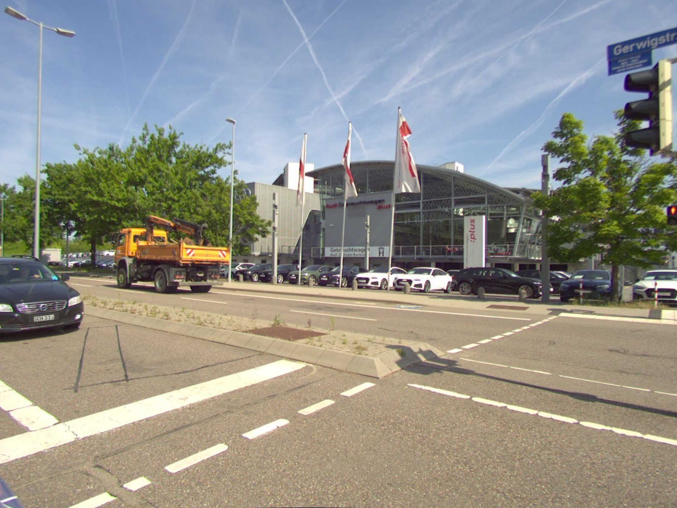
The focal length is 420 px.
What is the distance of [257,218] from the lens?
1158 inches

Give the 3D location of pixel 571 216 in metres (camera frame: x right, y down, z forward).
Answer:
(7.98, -1.27, 15.17)

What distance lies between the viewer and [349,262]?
148 feet

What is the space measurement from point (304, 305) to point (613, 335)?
354 inches

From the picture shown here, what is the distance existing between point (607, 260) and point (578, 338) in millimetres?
8403

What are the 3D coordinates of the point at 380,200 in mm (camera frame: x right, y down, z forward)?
(4120, -5294, 42929)

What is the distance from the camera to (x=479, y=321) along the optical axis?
459 inches

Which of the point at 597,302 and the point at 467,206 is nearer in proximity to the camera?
the point at 597,302

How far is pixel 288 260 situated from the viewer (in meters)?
60.3

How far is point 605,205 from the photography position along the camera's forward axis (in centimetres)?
1480

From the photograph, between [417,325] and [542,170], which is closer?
[417,325]

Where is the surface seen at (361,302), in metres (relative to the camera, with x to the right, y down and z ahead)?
(0.94, 1.91, 17.44)

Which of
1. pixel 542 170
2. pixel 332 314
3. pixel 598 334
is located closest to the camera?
pixel 598 334

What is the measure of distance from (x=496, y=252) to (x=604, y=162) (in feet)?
68.4

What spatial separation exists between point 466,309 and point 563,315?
2855 millimetres

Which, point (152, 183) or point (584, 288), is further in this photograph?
point (152, 183)

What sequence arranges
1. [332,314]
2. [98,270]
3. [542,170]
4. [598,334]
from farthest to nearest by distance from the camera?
[98,270]
[542,170]
[332,314]
[598,334]

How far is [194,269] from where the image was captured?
18077 mm

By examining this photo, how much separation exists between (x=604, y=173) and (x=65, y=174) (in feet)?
136

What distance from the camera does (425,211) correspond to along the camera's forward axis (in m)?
40.0

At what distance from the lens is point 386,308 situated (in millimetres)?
14534

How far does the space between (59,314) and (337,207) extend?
39292mm

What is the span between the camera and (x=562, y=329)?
10.0 metres
